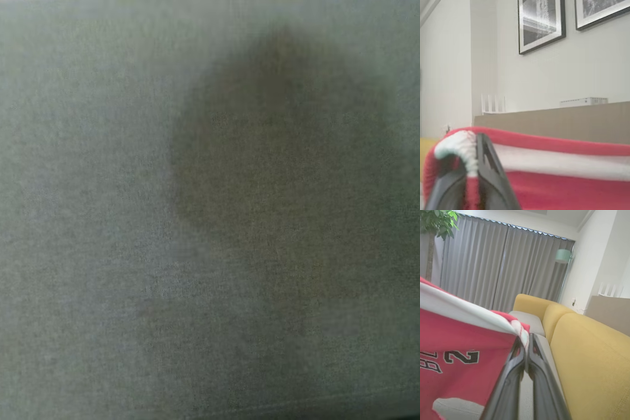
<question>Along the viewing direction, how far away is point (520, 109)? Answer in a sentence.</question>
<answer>The depth is 1.85 m.</answer>
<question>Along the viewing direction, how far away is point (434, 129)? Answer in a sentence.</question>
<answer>The depth is 2.54 m.</answer>
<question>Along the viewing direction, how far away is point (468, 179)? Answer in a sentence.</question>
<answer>The depth is 0.07 m.</answer>
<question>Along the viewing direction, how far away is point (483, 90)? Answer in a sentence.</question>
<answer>The depth is 1.96 m.</answer>
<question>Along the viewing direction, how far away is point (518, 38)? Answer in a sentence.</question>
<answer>The depth is 1.91 m.</answer>
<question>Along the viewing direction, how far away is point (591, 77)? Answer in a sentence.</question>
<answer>The depth is 1.42 m.</answer>
